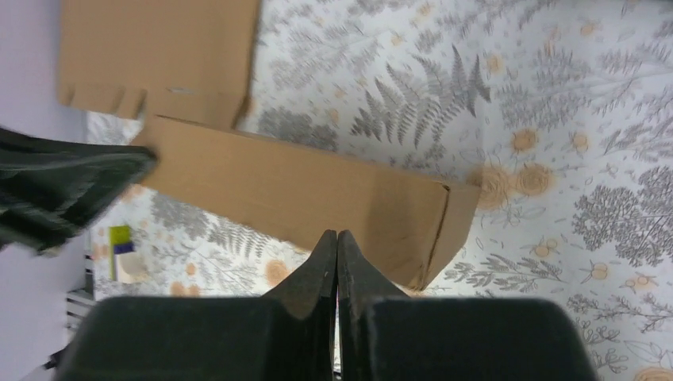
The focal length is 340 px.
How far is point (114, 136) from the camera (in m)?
0.635
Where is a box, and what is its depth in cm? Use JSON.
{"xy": [157, 53], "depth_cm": 56.3}
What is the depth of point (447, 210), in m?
0.194
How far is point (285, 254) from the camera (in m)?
0.462
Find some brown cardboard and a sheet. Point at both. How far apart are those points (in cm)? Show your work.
Brown cardboard: pixel (295, 190), depth ≈ 21.5 cm
Sheet: pixel (501, 94), depth ≈ 33.4 cm
Offset in the image plane ≈ 20.8 cm
Depth offset = 33.4 - 21.5 = 11.9 cm
Distance = √(offset in the image plane² + depth offset²) = √(20.8² + 11.9²) = 24.0 cm
